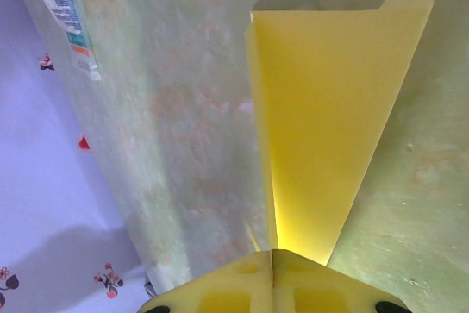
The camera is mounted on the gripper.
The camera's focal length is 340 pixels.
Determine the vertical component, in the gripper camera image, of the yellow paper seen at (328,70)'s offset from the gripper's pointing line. up 4.4 cm
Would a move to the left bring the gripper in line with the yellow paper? no
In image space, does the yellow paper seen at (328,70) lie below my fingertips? no
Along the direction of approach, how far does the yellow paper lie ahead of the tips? ~4.4 cm
